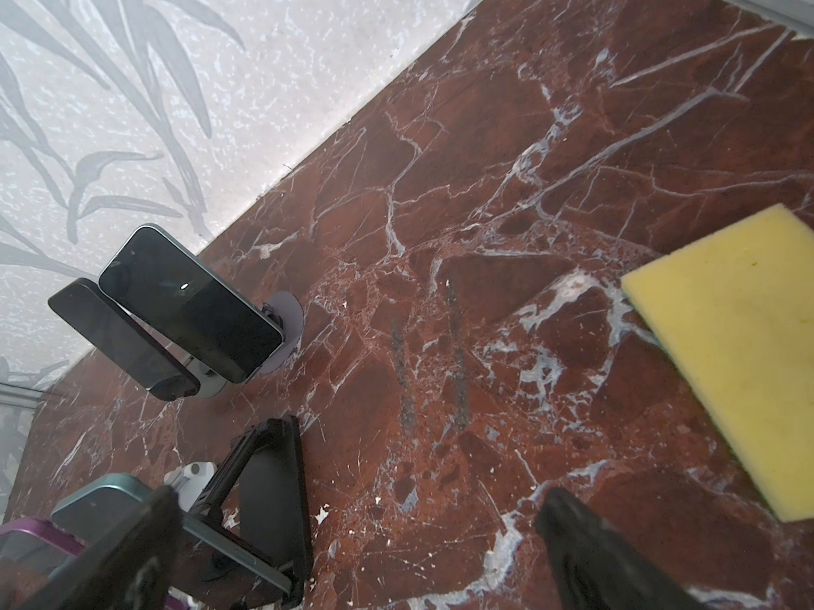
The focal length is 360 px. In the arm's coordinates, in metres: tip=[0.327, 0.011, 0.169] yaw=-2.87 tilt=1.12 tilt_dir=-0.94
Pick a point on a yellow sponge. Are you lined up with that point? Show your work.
Yellow sponge: at (771, 363)
Going straight down, the gripper lands at: (517, 512)
Offset right in the image ≈ 0.123 m
Offset up in the image ≈ 0.051 m
Image right, in the arm's axes = (cos(yaw), sin(yaw)) = (cos(-2.87), sin(-2.87)) = (-0.963, -0.268)
Image up, in the arm's axes = (-sin(yaw), cos(yaw)) = (0.268, -0.963)
Move = offset right × image right + offset up × image up = 0.123 × (-0.963, -0.268) + 0.051 × (0.268, -0.963) = (-0.105, -0.082) m
New position = tip + move = (0.327, 0.011) + (-0.105, -0.082) = (0.222, -0.071) m
Distance to move = √((-0.105)² + (-0.082)²) = 0.133 m
Lined up (within 0.02 m)? 0.133 ≥ 0.02, so no
